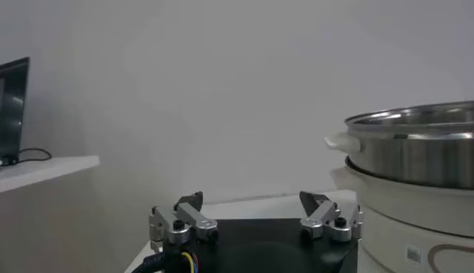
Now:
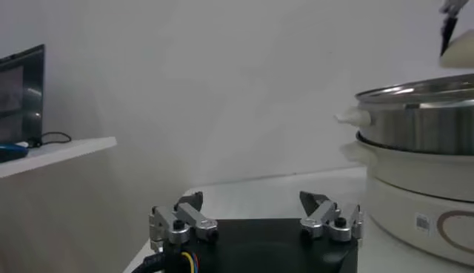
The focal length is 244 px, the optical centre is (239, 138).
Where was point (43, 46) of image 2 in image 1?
[27, 59]
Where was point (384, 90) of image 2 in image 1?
[372, 115]
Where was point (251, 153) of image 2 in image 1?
[239, 173]
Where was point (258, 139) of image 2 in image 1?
[247, 160]
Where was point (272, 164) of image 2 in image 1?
[260, 185]
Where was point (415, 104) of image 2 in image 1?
[403, 134]
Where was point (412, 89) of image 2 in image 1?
[400, 115]
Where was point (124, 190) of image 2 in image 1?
[106, 209]
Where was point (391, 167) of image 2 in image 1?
[380, 196]
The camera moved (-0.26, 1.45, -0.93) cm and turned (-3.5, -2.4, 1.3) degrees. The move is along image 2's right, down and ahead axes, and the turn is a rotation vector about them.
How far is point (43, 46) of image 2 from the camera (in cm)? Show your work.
In image 1: (27, 59)
Lens distortion: small
Corrected for the turn = (27, 59) rotated by (3.5, 2.4, -1.3) degrees = (38, 50)
Shift in x = 38 − 43 = -5 px, too small to triangulate
Depth ≈ 60.3 cm
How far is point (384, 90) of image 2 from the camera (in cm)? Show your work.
In image 1: (372, 115)
Lens distortion: small
Corrected for the turn = (372, 115) rotated by (3.5, 2.4, -1.3) degrees = (386, 96)
Shift in y = 96 − 90 = 6 px, too small to triangulate
Depth ≈ 47.9 cm
